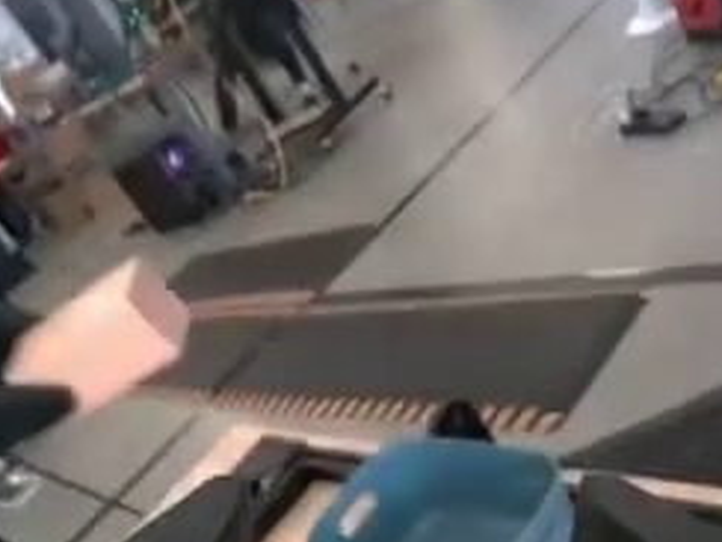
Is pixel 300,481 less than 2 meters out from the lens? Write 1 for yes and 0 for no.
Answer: 1
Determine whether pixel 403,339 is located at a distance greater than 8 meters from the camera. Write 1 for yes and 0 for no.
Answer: 0
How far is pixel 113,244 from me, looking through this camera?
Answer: I'd say 5.38 meters.
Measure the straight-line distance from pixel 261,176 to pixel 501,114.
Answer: It's about 1.58 meters.
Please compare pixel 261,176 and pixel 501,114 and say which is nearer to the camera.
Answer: It looks like pixel 501,114 is nearer.
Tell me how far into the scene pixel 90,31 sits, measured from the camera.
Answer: Estimated at 5.11 meters.
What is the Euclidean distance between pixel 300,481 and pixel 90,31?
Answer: Around 4.77 meters, point to point.
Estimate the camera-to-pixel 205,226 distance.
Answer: I'd say 5.47 meters.
